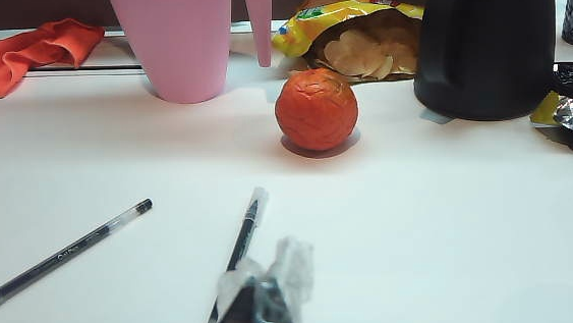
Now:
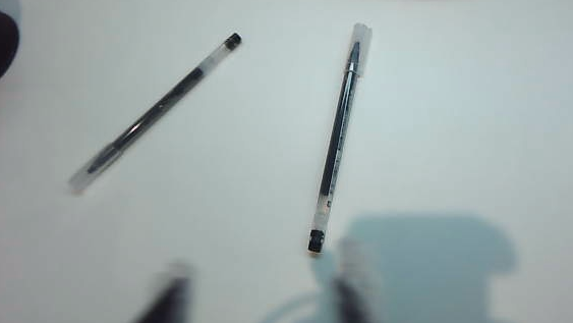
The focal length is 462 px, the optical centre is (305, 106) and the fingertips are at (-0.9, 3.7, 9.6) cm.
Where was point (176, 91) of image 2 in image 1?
[79, 244]
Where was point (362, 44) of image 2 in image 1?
[260, 201]
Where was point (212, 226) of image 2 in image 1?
out of view
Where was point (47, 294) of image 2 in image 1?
out of view
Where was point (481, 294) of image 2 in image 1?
out of view
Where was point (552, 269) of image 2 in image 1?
out of view
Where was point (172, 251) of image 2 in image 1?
out of view
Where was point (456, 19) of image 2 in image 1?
[334, 186]
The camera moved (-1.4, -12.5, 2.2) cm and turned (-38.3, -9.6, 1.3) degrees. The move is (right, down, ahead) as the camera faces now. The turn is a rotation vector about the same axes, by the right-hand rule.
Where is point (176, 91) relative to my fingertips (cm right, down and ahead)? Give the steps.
In image 1: (79, 244)
Lens distortion: small
With the camera's turn undone = (79, 244) rotated by (38.3, 9.6, -1.3) degrees = (165, -73)
Shift in y = -73 − 91 = -164 px
Pixels from centre = -73 − 106 = -179 px
Depth = (focal length × move down − pixels from centre × move ahead) / shift = (462 × (-12.5) − (-179) × 2.2) / (-164) = (-5775 − (-393.8)) / (-164) = -5381.2 / (-164) = 32.8 cm
Right of the camera = (x − centre x) × depth / focal length = (176 − 305) × 32.8 / 462 = -9.2 cm
Down from the camera = (y − centre y) × depth / focal length = (91 − 106) × 32.8 / 462 = -1.1 cm
Offset = (right, down, depth) − fingertips = (-9.2, -1.1, 32.8) − (-0.9, 3.7, 9.6) = (-8.3, -4.8, 23.2) cm
Between the fingers? no
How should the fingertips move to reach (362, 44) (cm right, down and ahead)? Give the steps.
In image 1: (260, 201)
Lens distortion: small
With the camera's turn undone = (260, 201) rotated by (38.3, 9.6, -1.3) degrees = (339, -127)
Shift in y = -127 − 44 = -171 px
Pixels from centre = -127 − 106 = -233 px
Depth = (focal length × move down − pixels from centre × move ahead) / shift = (462 × (-12.5) − (-233) × 2.2) / (-171) = (-5775 − (-512.6)) / (-171) = -5262.4 / (-171) = 30.8 cm
Right of the camera = (x − centre x) × depth / focal length = (362 − 305) × 30.8 / 462 = 3.8 cm
Down from the camera = (y − centre y) × depth / focal length = (44 − 106) × 30.8 / 462 = -4.1 cm
Offset = (right, down, depth) − fingertips = (3.8, -4.1, 30.8) − (-0.9, 3.7, 9.6) = (4.7, -7.8, 21.2) cm
Between the fingers? no
